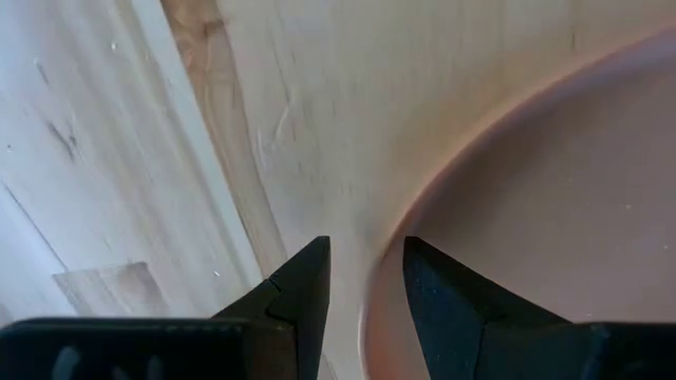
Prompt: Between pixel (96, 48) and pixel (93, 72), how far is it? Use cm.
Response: 0.8

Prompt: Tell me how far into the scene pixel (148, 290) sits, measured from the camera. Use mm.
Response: 140

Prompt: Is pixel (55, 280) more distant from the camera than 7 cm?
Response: yes

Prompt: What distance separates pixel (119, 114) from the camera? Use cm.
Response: 10.9

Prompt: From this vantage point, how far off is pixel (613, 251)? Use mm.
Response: 115

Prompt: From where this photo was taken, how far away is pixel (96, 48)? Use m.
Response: 0.101

